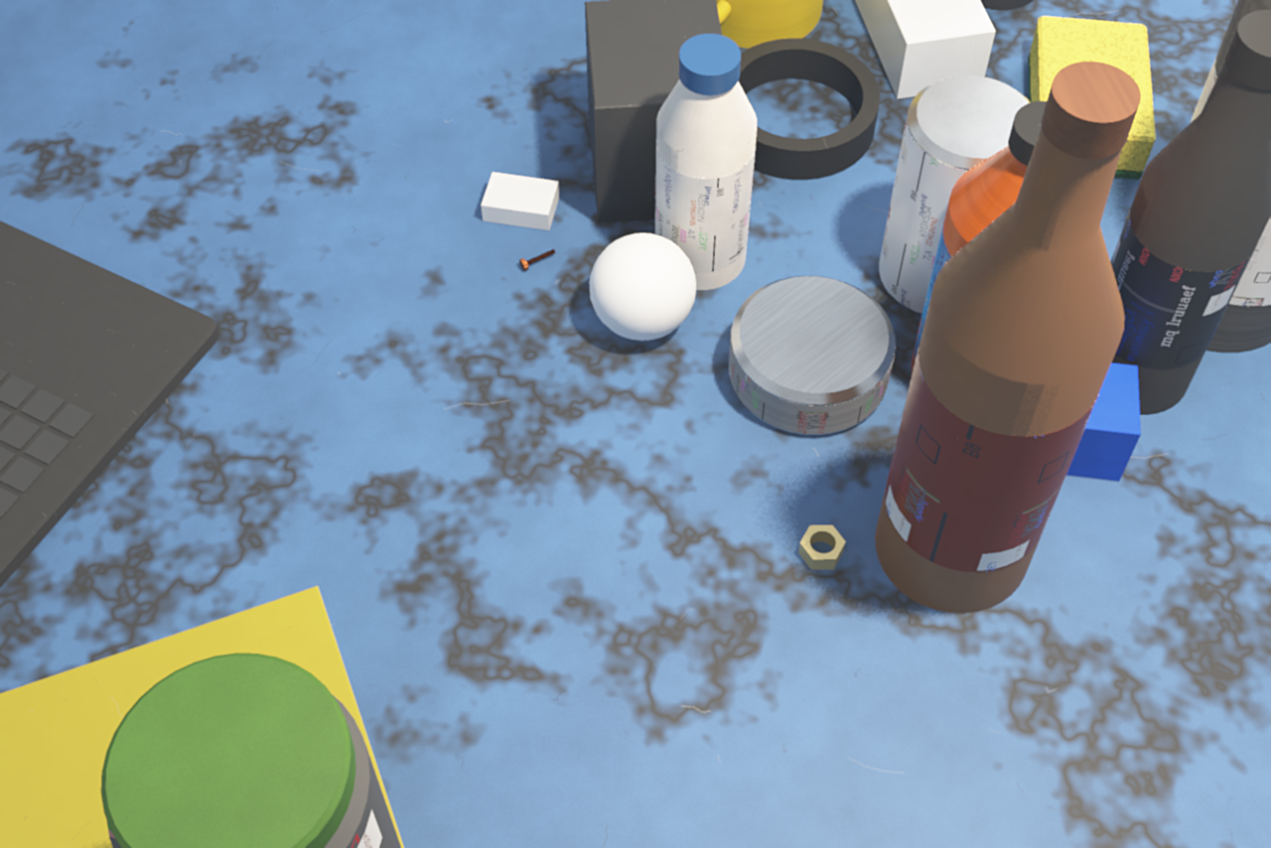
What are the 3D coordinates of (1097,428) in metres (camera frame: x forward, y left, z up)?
(0.769, -0.226, -0.002)

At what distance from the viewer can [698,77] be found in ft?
2.504

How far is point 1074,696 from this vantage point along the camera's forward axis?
2.408 feet

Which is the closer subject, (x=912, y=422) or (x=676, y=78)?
(x=912, y=422)

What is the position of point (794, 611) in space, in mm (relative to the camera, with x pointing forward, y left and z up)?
(760, -77, -90)

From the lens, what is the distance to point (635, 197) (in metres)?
0.888

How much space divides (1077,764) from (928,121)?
12.41 inches

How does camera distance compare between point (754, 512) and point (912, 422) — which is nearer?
point (912, 422)

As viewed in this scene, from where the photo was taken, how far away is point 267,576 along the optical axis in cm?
77.1

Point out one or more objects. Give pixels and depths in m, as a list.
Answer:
- can (810, 354): 0.805 m

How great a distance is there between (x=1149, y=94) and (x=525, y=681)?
0.501 m

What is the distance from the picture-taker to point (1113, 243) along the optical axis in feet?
2.935

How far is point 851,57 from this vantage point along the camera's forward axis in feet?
3.113

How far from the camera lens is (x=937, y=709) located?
0.730 meters

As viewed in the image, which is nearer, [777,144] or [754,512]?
[754,512]

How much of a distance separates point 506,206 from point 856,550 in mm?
284

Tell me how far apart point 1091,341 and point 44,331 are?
54.7cm

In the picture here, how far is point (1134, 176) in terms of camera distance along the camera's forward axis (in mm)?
920
